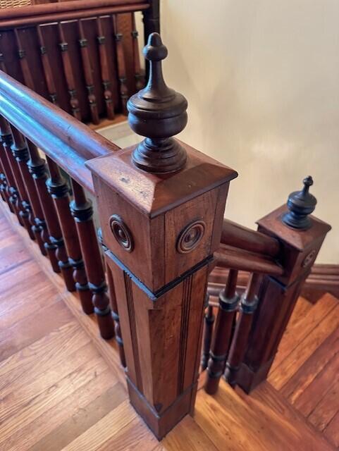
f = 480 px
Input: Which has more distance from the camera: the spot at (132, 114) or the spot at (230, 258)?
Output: spot at (230, 258)
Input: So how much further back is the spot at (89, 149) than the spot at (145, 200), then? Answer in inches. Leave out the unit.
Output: 7.3
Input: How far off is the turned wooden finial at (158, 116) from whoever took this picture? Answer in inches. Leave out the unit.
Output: 25.5
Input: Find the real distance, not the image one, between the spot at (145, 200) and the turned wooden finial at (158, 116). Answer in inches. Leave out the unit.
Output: 4.6
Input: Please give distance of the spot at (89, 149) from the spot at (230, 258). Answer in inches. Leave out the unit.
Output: 13.1
